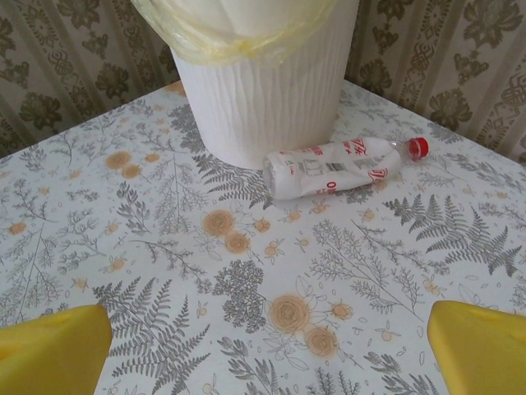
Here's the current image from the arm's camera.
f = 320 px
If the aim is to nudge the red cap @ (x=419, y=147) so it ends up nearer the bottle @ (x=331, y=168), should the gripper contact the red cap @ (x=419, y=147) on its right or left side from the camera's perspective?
Right.

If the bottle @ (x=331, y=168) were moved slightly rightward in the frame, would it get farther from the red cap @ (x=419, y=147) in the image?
No.

